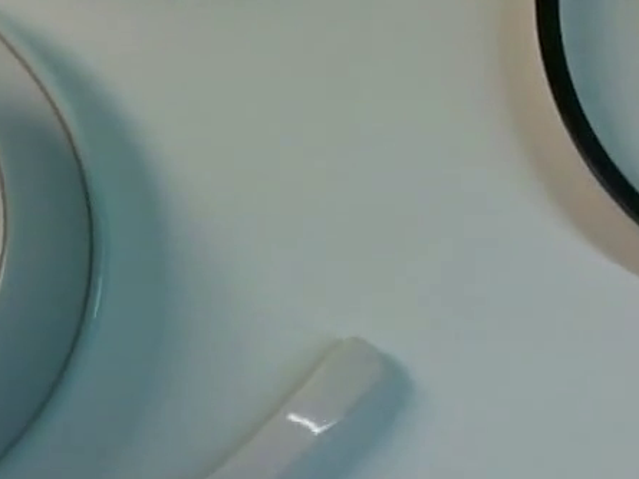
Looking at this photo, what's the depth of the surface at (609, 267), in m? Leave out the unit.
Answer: 0.430
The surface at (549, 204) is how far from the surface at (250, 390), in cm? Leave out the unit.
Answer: 11.6
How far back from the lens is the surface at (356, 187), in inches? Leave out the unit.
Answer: 16.6
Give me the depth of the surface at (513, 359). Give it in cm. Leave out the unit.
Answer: 41.9
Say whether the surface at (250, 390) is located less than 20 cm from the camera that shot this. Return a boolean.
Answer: false
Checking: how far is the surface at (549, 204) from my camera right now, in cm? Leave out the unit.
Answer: 43.0
